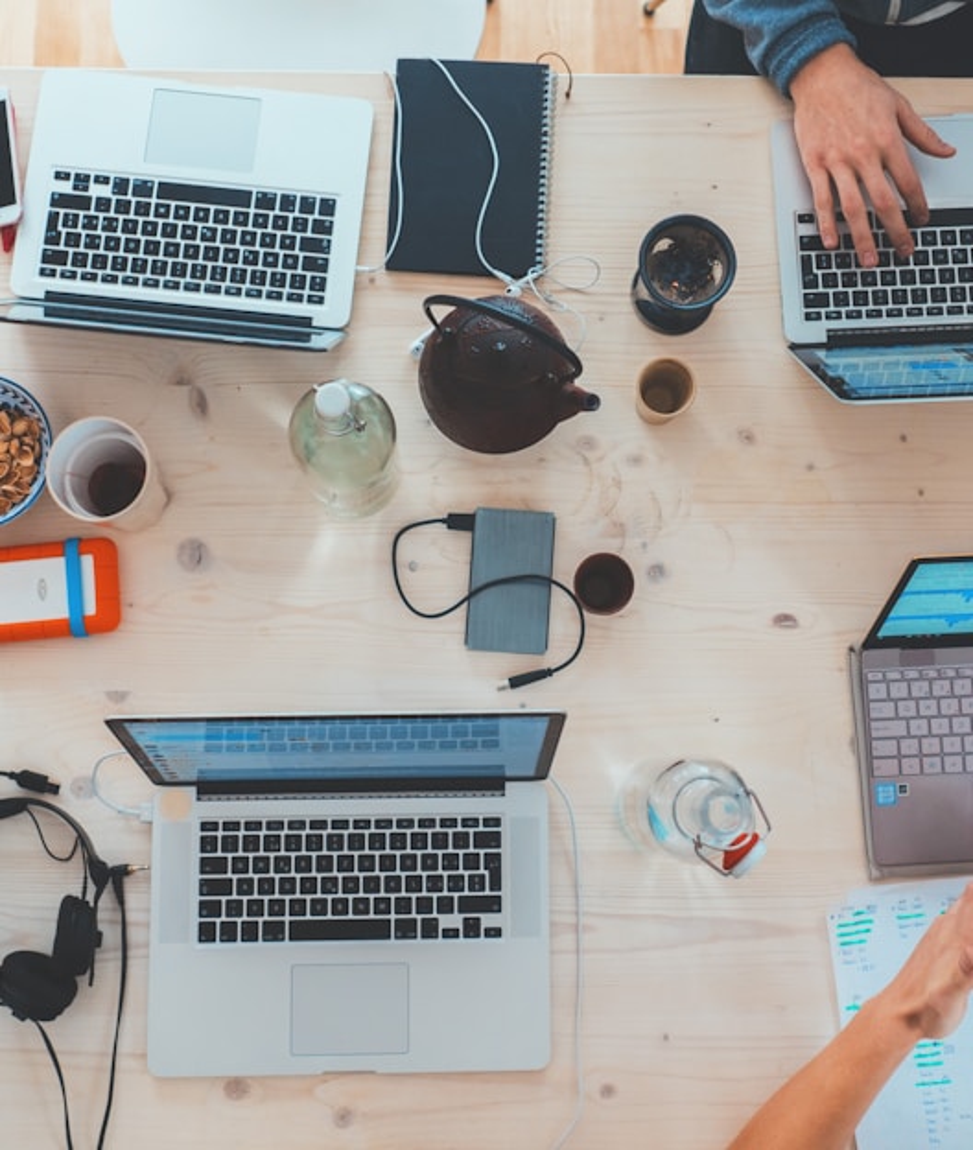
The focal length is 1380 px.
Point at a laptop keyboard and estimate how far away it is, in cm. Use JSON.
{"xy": [349, 880], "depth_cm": 125.0}
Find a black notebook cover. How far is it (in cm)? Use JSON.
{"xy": [470, 166], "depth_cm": 134.1}
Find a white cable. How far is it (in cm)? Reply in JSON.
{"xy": [579, 975], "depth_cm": 125.1}
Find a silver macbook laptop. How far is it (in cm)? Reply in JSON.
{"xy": [347, 892], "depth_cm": 124.9}
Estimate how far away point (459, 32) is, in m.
1.659
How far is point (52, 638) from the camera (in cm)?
129.1
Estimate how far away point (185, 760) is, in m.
1.205
